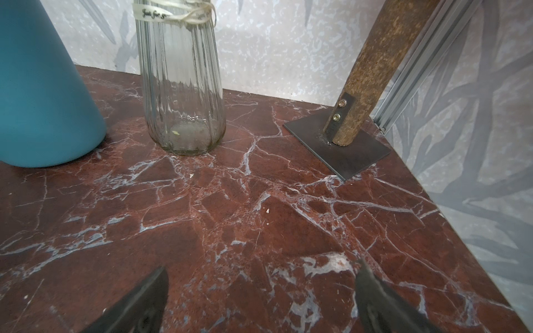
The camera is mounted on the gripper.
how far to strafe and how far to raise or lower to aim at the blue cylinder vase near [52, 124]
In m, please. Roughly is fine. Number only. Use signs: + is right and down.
[-0.21, -0.04]
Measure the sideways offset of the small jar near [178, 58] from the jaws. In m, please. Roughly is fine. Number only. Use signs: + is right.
-0.08
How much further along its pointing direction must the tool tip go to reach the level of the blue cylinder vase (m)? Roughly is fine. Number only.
0.12
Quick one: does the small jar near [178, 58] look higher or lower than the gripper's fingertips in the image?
Higher
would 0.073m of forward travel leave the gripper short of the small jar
Yes
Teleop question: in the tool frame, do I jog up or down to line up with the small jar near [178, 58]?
up
